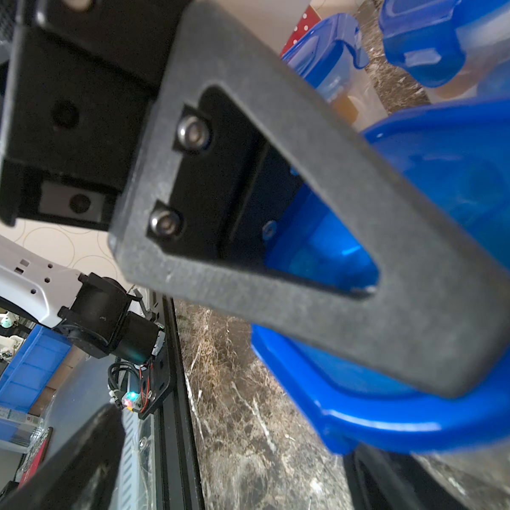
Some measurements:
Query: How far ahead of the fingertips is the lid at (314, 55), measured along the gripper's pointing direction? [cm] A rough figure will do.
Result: around 15cm
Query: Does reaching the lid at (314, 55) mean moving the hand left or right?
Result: right
